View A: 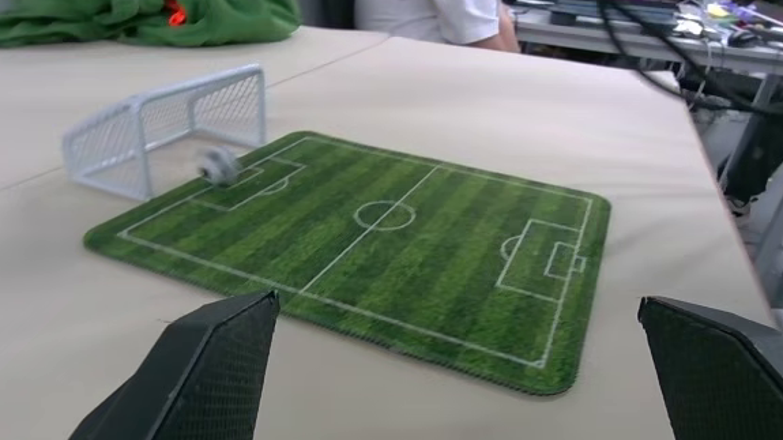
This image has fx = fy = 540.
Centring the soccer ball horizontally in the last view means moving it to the right.
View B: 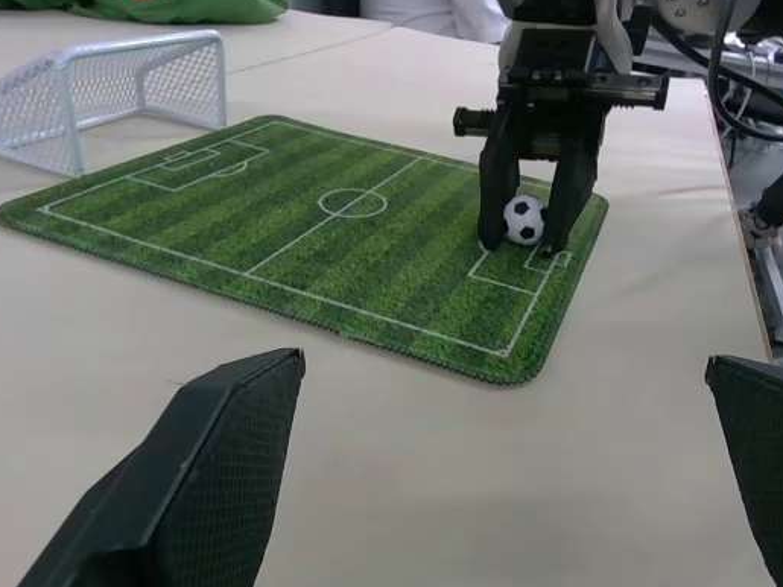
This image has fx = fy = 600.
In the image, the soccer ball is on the right.
